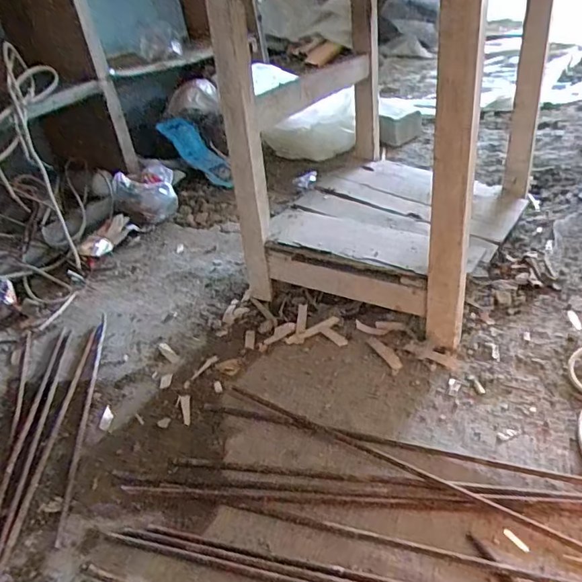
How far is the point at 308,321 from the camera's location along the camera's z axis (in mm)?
1061

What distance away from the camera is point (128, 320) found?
115.2cm

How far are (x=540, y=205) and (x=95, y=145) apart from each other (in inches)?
48.64

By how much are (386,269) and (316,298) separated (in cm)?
21.4

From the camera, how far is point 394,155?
1830 millimetres

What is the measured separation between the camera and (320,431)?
81.9 cm

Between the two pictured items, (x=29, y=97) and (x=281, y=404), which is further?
(x=29, y=97)

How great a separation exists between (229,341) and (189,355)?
8.2 centimetres

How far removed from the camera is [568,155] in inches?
63.84

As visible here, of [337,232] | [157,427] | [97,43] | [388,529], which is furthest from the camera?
[97,43]

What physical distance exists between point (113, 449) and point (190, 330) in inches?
12.52

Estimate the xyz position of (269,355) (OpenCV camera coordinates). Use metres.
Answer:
(-0.042, 0.124, 1.005)

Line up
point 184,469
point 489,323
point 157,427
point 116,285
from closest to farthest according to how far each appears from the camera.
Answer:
point 184,469 → point 157,427 → point 489,323 → point 116,285

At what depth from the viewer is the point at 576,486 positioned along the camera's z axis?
0.684 meters

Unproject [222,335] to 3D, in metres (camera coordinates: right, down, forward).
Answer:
(-0.139, 0.090, 1.077)

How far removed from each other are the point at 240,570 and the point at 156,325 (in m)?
0.604

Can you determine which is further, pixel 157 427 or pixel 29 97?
pixel 29 97

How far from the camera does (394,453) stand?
0.759 meters

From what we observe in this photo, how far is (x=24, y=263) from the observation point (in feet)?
4.344

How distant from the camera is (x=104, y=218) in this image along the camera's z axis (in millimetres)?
1474

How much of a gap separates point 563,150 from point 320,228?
1040mm

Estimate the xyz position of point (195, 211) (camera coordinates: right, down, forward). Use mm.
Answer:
(-292, -244, 1616)

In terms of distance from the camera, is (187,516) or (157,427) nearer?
(187,516)
